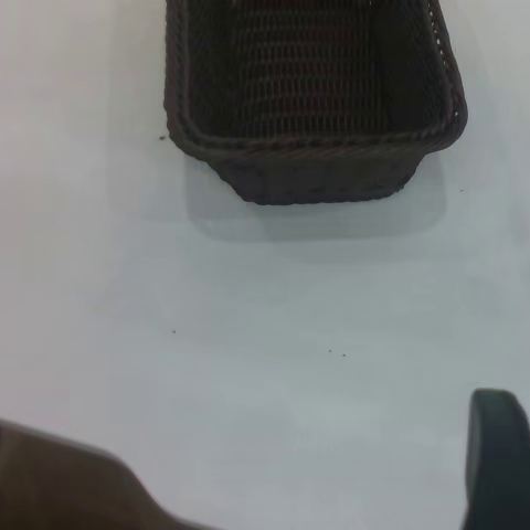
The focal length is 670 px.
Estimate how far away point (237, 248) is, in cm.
50.5
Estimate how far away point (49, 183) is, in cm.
52.0
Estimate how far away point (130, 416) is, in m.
0.434
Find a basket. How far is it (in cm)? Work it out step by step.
Location: (319, 177)
Opposite edges: (163, 102), (466, 102)
Apparent span = 466 - 163 = 303 px
Actual span: about 19.6 cm
Depth = focal length * actual span / apparent span = 670 * 19.6 / 303 = 43.3 cm
